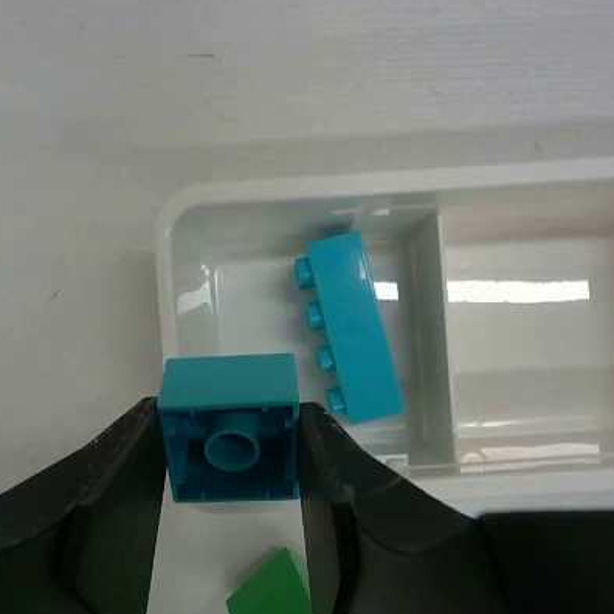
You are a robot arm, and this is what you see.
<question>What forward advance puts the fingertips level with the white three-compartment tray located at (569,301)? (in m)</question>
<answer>0.080 m.</answer>
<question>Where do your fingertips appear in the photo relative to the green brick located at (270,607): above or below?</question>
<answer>Above.</answer>
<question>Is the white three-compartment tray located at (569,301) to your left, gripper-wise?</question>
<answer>No.</answer>
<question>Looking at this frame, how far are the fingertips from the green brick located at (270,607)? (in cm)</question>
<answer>9.6 cm.</answer>
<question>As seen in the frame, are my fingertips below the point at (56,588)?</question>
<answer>No.</answer>
